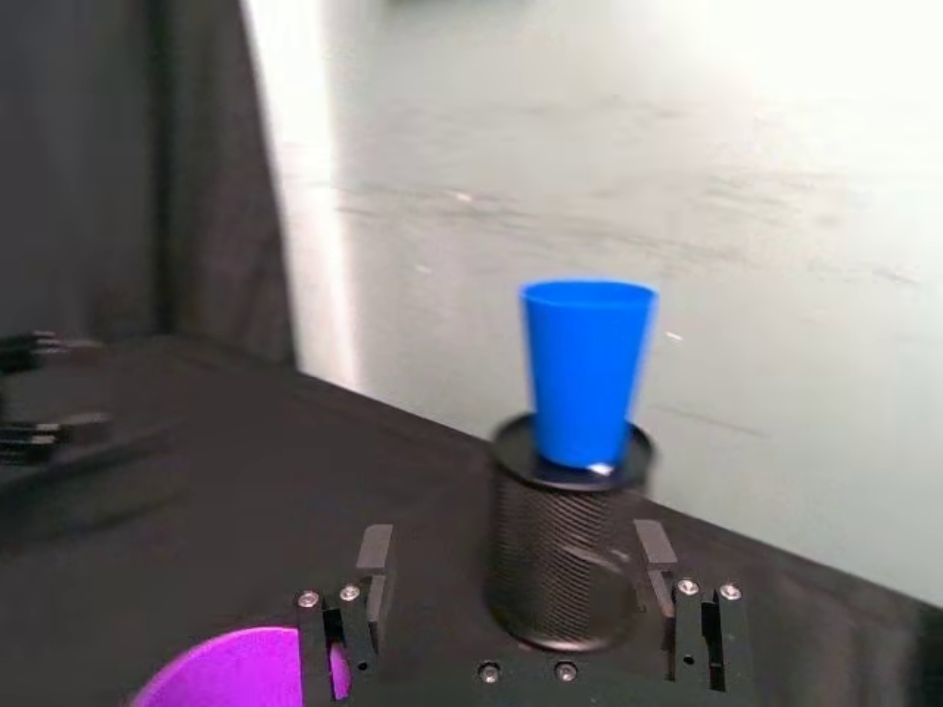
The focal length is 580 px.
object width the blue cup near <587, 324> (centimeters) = 4.8
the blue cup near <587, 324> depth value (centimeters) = 24.7
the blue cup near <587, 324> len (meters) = 0.095
